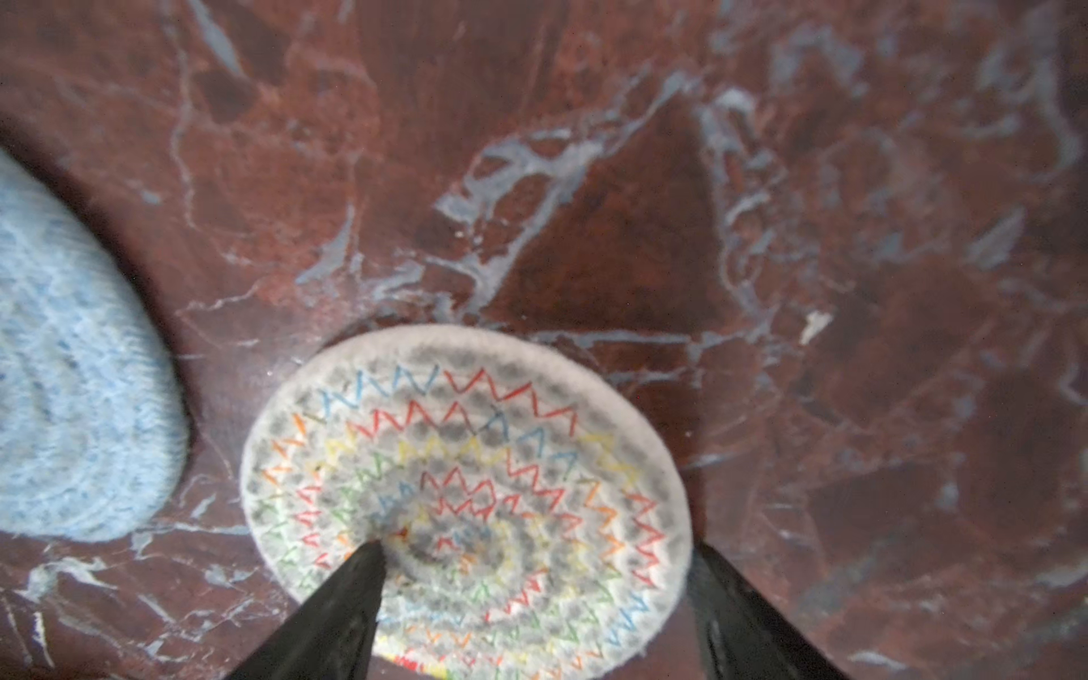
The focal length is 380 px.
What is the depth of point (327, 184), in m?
0.070
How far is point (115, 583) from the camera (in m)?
0.120
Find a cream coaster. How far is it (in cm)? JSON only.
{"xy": [440, 440], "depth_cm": 8.1}
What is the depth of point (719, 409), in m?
0.080
